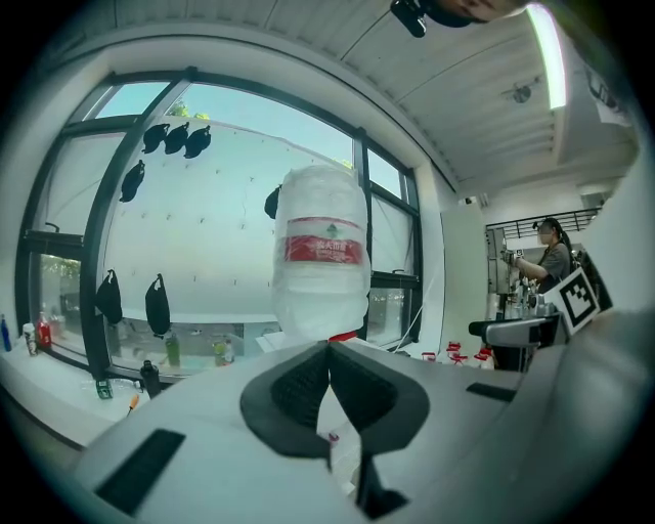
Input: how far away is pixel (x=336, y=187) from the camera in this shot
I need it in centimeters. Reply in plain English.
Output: Relative to the camera, pixel (x=336, y=187) sits at a depth of 36cm.
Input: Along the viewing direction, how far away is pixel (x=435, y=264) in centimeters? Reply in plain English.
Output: The distance between the lens and pixel (x=435, y=264) is 149cm.
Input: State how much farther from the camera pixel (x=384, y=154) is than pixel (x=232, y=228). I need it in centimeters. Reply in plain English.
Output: The additional distance from the camera to pixel (x=384, y=154), beyond pixel (x=232, y=228), is 79cm.
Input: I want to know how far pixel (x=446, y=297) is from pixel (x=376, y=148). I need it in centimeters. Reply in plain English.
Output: The segment joining pixel (x=446, y=297) and pixel (x=376, y=148) has a length of 182cm.
